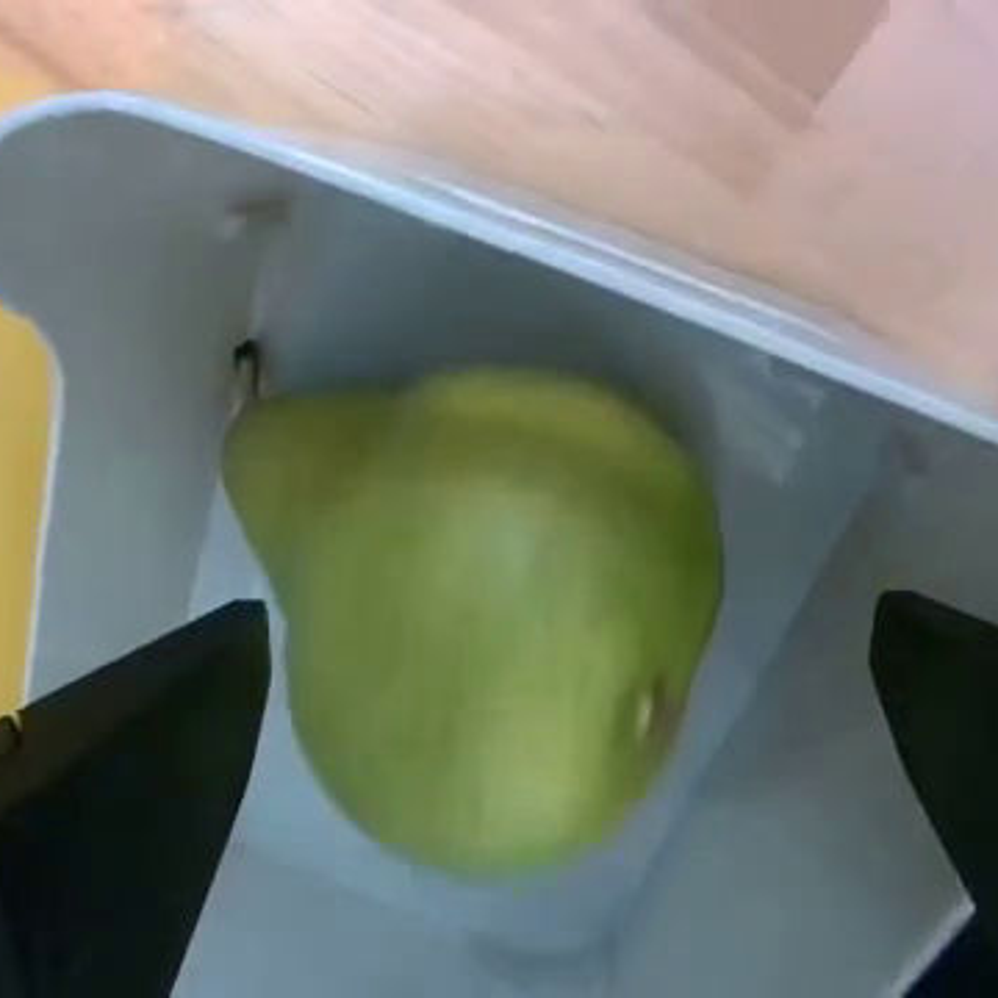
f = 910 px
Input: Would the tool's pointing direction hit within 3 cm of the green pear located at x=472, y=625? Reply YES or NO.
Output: YES
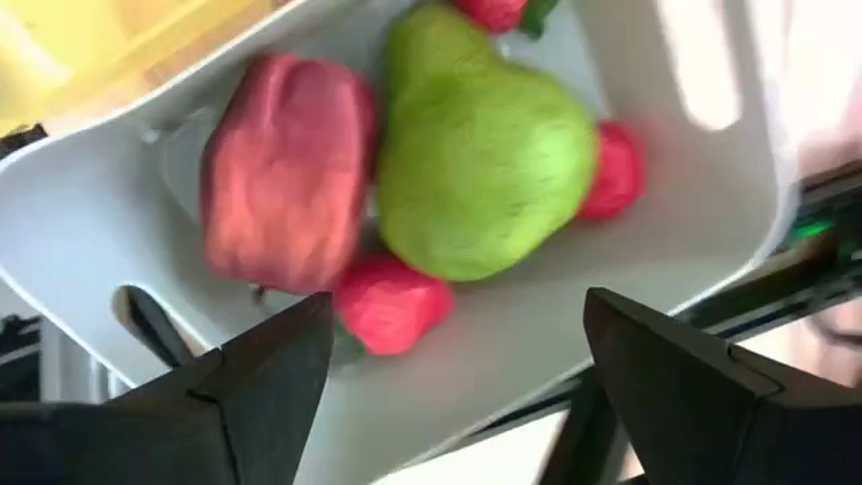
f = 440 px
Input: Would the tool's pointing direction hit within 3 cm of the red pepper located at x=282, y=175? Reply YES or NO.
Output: NO
